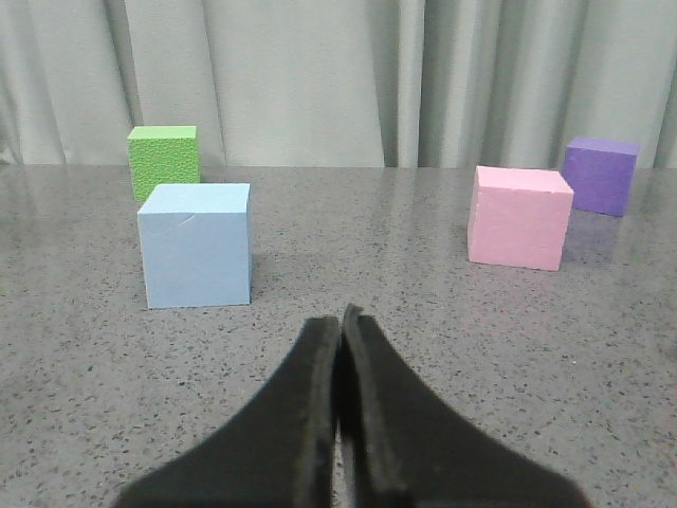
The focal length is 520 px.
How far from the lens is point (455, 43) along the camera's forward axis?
603mm

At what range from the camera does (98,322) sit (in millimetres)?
297

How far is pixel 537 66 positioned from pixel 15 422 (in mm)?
610

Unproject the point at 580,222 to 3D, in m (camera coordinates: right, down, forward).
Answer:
(0.218, -0.007, 0.472)

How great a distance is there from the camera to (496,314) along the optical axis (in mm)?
314

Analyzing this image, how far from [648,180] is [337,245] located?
1.395 ft

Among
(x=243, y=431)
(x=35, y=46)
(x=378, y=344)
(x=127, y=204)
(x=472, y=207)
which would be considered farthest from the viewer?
(x=35, y=46)

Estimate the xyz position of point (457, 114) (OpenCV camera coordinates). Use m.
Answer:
(0.144, -0.140, 0.632)

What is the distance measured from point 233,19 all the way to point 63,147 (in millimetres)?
247

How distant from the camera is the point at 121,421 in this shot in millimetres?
224

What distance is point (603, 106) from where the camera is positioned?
25.95 inches

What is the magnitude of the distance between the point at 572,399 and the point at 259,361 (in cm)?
15.2

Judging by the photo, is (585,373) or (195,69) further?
(195,69)

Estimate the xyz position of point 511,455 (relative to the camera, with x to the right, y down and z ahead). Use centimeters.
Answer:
(2.2, 2.9, 6.6)

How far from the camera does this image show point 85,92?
23.15 inches

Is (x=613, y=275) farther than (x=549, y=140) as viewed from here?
No

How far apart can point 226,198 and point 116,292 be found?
0.093m

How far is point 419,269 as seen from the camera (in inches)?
14.62

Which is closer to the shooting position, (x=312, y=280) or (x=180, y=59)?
(x=312, y=280)

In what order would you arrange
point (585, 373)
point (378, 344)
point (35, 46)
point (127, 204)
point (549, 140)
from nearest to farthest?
point (378, 344), point (585, 373), point (127, 204), point (35, 46), point (549, 140)

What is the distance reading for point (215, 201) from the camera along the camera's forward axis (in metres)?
0.314

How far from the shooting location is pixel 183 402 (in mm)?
235

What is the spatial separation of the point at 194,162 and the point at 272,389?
0.441 m
